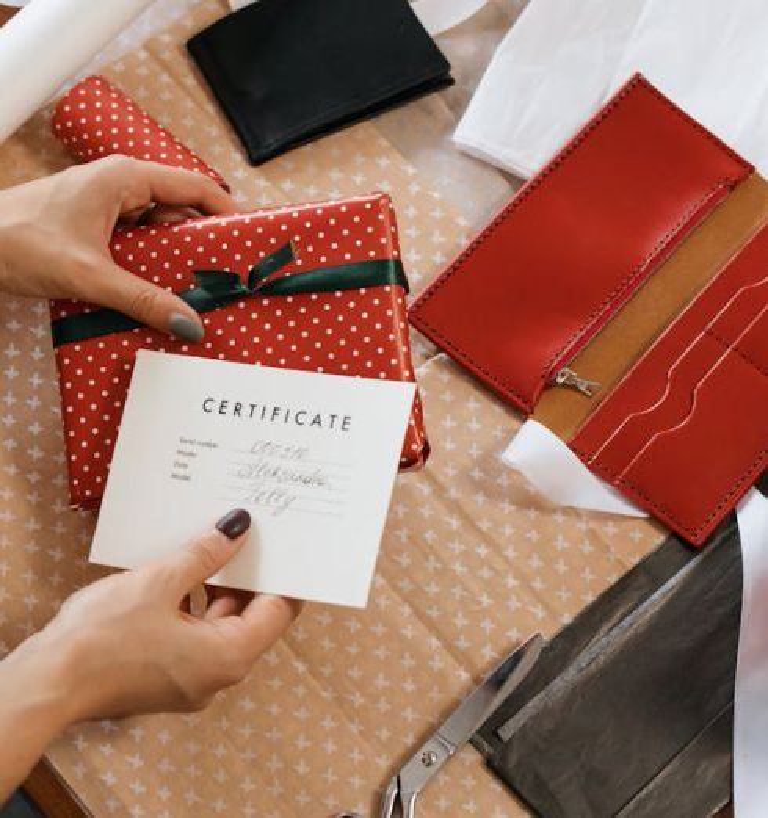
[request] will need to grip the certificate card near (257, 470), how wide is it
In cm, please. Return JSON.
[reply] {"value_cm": 14.2}
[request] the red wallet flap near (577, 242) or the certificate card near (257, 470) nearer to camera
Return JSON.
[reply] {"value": "certificate card"}
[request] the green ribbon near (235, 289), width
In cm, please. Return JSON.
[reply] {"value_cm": 1.4}
